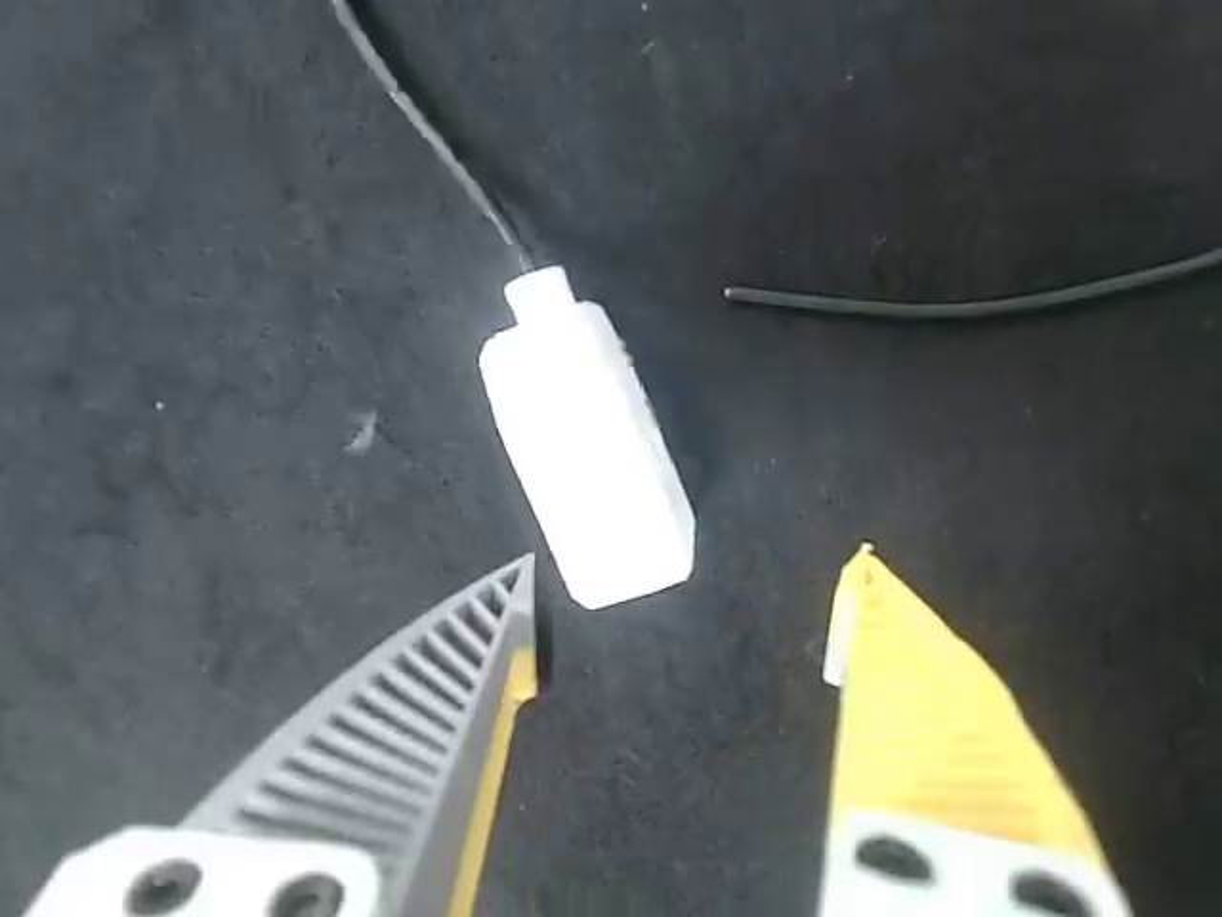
Q: 0.04 m of clearance, enough for the white plug near (581, 461)? (yes/no)
A: Yes
Q: What is the maximum extent of the white plug near (581, 461) in meters?
A: ~0.056 m
